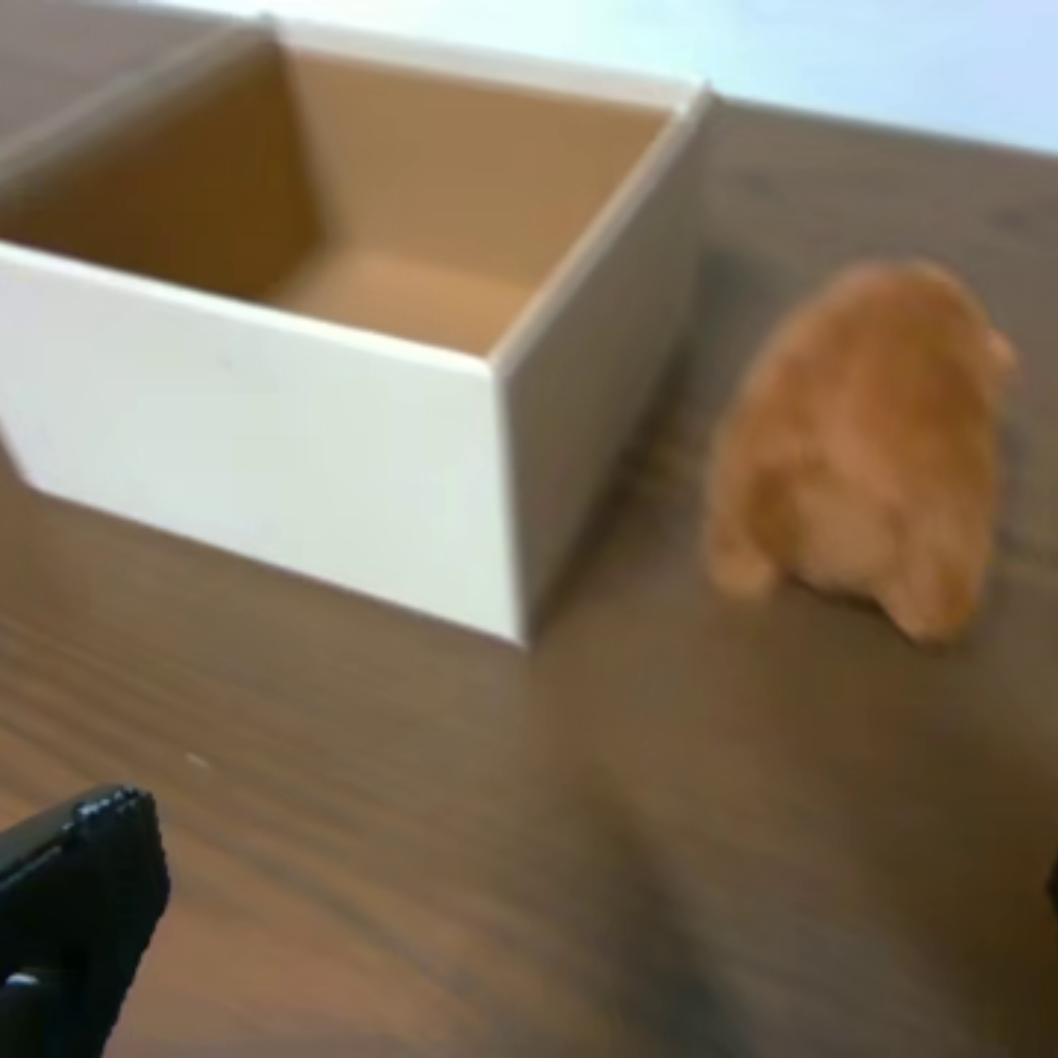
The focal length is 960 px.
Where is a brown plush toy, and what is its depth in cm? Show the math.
Pixel: (853, 486)
Edge pixels: (831, 589), (908, 263)
Size in pixels = sqrt((908 - 831)^2 + (589 - 263)^2) = 335 px
Real size: about 9.8 cm
Depth = focal length * real size / size in pixels = 960 * 9.8 / 335 = 28.1 cm
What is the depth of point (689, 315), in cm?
41.7
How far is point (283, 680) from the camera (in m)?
0.281
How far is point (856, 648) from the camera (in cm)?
29.2
